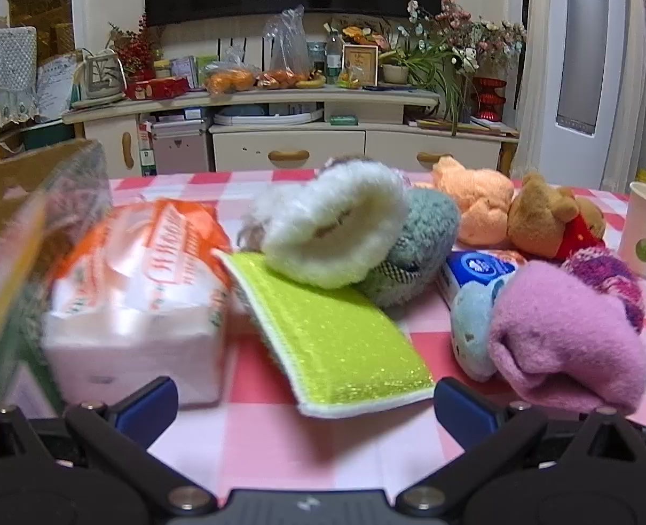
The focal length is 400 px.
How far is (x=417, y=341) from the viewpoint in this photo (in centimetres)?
22.9

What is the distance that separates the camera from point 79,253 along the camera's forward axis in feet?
0.577

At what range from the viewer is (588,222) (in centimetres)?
28.6

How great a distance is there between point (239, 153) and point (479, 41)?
38.42 inches

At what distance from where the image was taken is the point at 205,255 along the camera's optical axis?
19.7cm

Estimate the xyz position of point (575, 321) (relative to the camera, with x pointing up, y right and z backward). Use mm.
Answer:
(-22, 104, -138)

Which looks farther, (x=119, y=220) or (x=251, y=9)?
(x=251, y=9)

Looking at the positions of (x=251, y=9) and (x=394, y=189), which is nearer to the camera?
(x=394, y=189)

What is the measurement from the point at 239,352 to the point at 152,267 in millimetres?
76

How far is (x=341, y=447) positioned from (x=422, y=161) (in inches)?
50.26

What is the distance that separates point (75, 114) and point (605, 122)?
6.188 ft

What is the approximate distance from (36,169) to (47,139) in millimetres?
1377

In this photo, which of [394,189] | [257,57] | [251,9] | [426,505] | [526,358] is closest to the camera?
[426,505]

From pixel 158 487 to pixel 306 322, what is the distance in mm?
121

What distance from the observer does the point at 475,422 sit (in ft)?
0.335

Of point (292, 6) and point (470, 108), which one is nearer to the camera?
point (292, 6)

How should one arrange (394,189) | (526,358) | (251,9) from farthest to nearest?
(251,9), (394,189), (526,358)

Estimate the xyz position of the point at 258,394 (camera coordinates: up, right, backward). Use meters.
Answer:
(-0.067, -0.033, -0.192)

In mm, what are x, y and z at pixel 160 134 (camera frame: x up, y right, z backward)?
(440, -541, -1223)

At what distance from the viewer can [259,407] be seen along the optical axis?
7.29 inches

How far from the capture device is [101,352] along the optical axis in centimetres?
15.1

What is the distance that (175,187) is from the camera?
0.441 metres

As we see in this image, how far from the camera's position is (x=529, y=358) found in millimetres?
146
